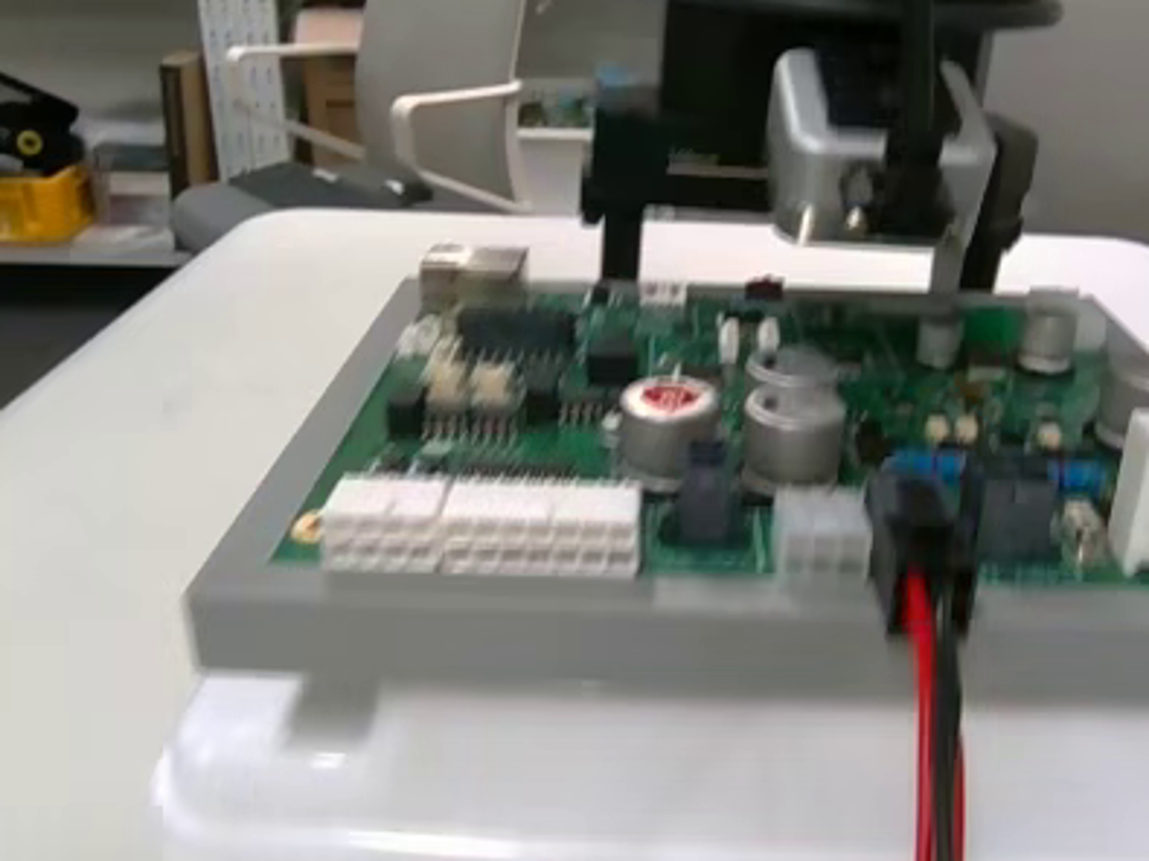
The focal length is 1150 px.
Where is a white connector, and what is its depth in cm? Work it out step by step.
Location: (478, 527)
Edge pixels: (443, 524), (638, 529)
Apparent span = sqrt((638 - 443)**2 + (529 - 524)**2) = 195 px
Real span ~ 3.2 cm
Distance from the camera = focal length * real span / apparent span = 1150 * 3.2 / 195 = 18.9 cm
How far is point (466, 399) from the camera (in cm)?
24.5
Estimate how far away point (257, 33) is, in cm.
241.7
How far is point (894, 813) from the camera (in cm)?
19.3
